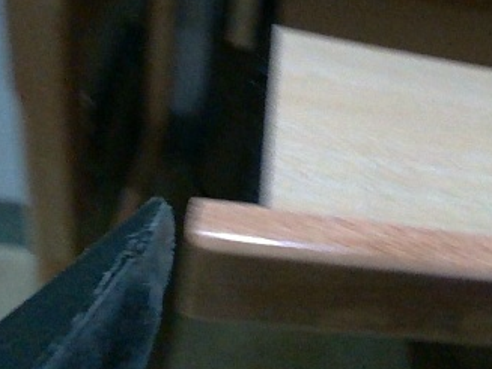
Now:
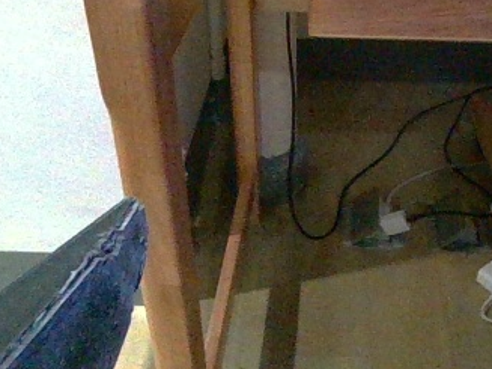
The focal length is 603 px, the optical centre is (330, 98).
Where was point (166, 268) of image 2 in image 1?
[58, 246]
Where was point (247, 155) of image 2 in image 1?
[156, 112]
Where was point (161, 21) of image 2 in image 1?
[80, 16]
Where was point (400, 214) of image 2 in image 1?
hidden
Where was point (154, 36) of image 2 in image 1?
[70, 33]
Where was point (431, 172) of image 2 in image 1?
hidden
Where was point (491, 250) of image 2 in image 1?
hidden
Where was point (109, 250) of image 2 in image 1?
on the gripper
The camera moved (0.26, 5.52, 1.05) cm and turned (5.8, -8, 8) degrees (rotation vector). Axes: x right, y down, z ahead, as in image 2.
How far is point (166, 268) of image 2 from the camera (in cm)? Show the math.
Match in image 1: (58, 246)
Lens distortion: small
Without the rotation = (58, 246) rotated by (-5.8, 8, -8) degrees = (173, 334)
Disparity in y = 334 − 268 = 66 px
Pixels from centre = 334 − 98 = 236 px
Depth = (focal length × move down − pixels from centre × move ahead) / disparity = (603 × 5.52 − 236 × 1.05) / 66 = (3328.56 − 247.8) / 66 = 3080.76 / 66 = 46.7 cm
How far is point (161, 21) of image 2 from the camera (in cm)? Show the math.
Match in image 1: (80, 16)
Lens distortion: small
Without the rotation = (80, 16) rotated by (-5.8, 8, -8) degrees = (171, 108)
Disparity in y = 108 − 21 = 87 px
Pixels from centre = 108 − 98 = 10 px
Depth = (focal length × move down − pixels from centre × move ahead) / disparity = (603 × 5.52 − 10 × 1.05) / 87 = (3328.56 − 10.5) / 87 = 3318.06 / 87 = 38.1 cm
